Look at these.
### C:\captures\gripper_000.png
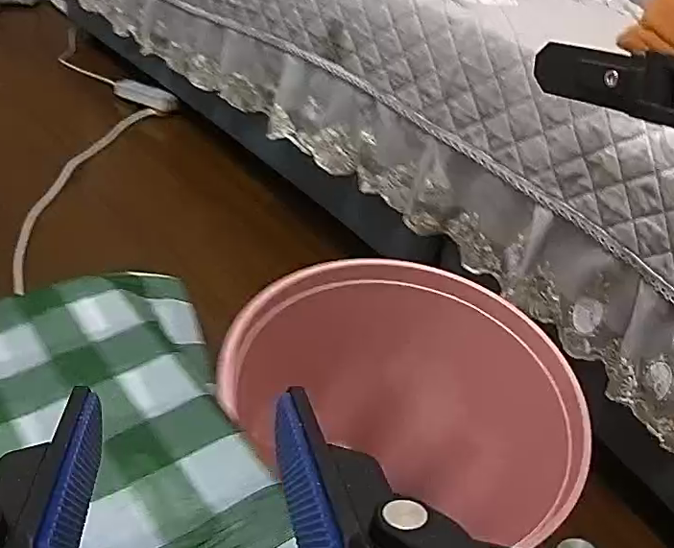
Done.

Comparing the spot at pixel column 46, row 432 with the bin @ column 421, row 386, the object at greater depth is the bin @ column 421, row 386.
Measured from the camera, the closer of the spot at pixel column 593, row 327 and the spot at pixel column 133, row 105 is the spot at pixel column 593, row 327.
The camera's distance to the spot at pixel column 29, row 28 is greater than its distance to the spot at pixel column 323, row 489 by 1482 mm.
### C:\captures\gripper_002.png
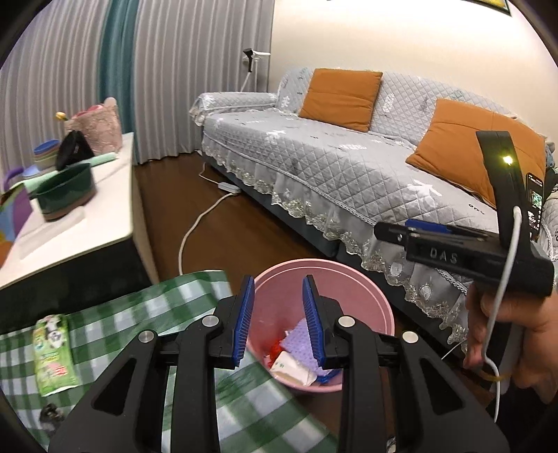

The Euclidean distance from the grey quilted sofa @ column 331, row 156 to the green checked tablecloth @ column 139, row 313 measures 593 mm.
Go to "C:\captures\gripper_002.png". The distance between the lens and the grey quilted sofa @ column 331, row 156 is 589 mm.
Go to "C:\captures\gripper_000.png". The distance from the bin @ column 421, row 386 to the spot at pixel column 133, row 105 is 983 mm.
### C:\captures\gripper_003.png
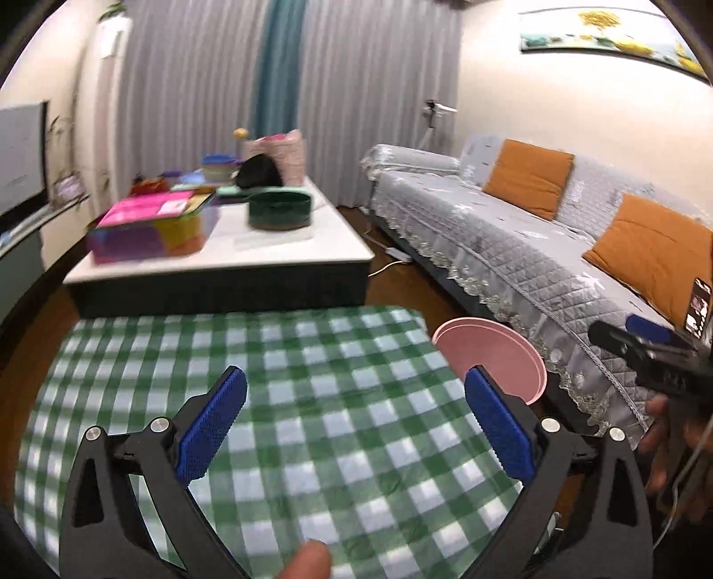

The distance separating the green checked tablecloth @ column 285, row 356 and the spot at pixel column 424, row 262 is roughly 1005 mm.
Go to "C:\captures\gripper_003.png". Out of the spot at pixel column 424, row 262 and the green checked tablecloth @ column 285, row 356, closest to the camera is the green checked tablecloth @ column 285, row 356.
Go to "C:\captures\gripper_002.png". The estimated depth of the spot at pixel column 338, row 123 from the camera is 1097 mm.
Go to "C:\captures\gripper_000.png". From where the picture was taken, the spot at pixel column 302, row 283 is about 425 mm away.
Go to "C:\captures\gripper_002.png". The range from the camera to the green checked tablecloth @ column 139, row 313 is 233 mm.
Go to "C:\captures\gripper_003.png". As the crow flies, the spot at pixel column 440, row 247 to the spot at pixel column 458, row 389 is 849 mm.
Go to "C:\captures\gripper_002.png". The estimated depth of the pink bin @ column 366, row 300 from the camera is 363 mm.
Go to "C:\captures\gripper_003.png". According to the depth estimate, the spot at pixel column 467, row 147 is 1761 mm from the camera.
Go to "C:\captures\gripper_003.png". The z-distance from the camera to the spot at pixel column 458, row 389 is 351 mm.
